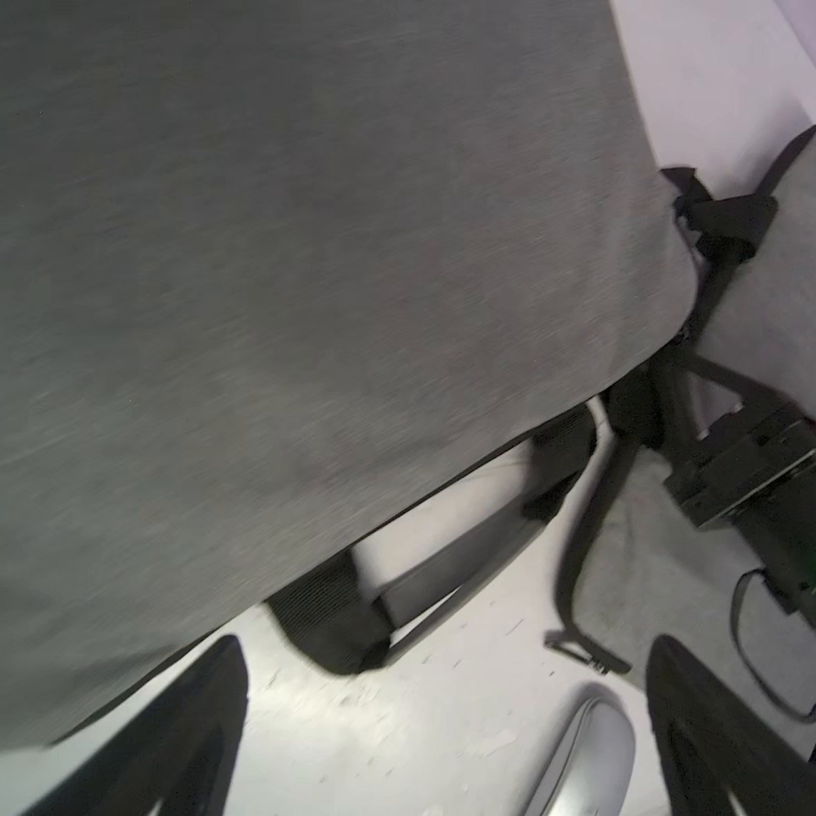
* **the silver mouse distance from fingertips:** 259 millimetres
